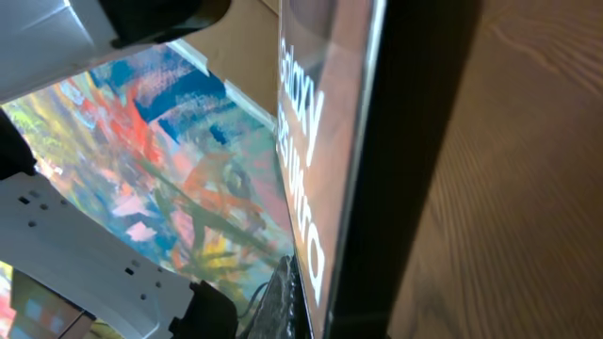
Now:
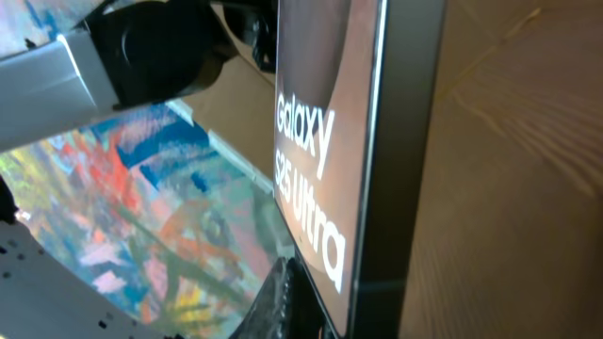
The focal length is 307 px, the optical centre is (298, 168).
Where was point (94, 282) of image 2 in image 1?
[127, 232]
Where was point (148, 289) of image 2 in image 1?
[177, 238]
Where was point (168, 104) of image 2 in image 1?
[180, 53]
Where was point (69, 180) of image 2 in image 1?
[92, 135]
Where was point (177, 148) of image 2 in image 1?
[194, 100]
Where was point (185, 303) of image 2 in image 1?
[212, 251]
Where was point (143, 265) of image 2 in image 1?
[170, 216]
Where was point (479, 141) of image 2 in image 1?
[522, 81]
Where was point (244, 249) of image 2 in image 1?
[266, 200]
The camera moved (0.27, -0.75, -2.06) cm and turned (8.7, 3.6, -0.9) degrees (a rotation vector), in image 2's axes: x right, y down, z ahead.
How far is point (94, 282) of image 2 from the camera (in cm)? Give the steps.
In image 1: (127, 232)
Lens distortion: small
Without the rotation = (127, 232) rotated by (-8.7, -3.6, 0.9) degrees = (91, 283)
Parallax in x = 91 - 94 = -3 px, too small to triangulate
Depth ~ 114.4 cm
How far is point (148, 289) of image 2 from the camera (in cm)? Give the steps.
In image 1: (177, 238)
Lens distortion: small
Without the rotation = (177, 238) rotated by (-8.7, -3.6, 0.9) degrees = (146, 290)
Parallax in x = 146 - 148 = -2 px, too small to triangulate
Depth ~ 111.1 cm
